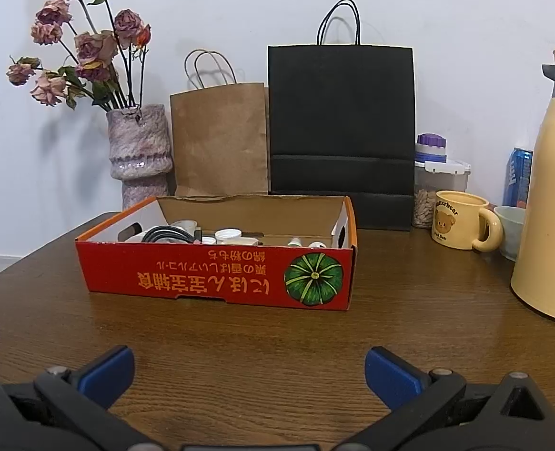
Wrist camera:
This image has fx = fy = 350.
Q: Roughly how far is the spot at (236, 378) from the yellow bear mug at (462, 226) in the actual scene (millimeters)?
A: 432 mm
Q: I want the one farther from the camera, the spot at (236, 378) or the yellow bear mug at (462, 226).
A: the yellow bear mug at (462, 226)
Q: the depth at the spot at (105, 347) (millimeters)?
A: 297 mm
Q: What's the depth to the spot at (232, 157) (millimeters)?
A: 680 mm
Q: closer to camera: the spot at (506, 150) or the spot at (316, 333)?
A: the spot at (316, 333)
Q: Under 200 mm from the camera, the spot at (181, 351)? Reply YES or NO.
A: NO
